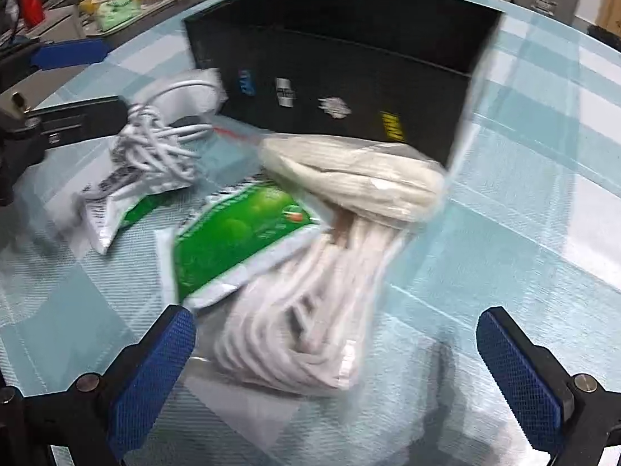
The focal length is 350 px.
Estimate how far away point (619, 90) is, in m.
0.273
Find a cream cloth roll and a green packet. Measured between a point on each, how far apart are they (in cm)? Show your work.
Cream cloth roll: at (359, 173), depth ≈ 13.8 cm
Green packet: at (242, 235), depth ≈ 13.1 cm
Difference across the image ≈ 5.2 cm
Depth difference = 13.8 - 13.1 = 0.7 cm
Straight-line distance = sqrt(difference across the image^2 + depth difference^2) = sqrt(5.2^2 + 0.7^2) = 5.2 cm
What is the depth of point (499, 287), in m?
0.148
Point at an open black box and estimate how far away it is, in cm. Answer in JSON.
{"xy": [347, 72], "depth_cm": 15.1}
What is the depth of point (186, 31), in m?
0.182
